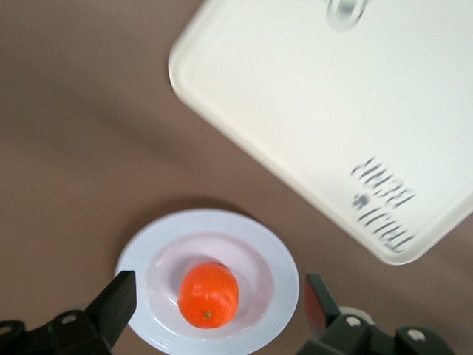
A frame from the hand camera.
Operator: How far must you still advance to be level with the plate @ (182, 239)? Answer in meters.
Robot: 0.171 m
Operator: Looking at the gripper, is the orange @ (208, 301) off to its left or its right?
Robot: left
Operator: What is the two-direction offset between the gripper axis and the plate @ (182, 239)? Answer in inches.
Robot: 2.2 in left and 0.9 in down
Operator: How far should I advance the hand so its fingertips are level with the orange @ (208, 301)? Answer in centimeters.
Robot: 14.9 cm
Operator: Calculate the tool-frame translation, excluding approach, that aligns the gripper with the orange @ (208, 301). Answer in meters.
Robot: 0.024 m left and 0.086 m down
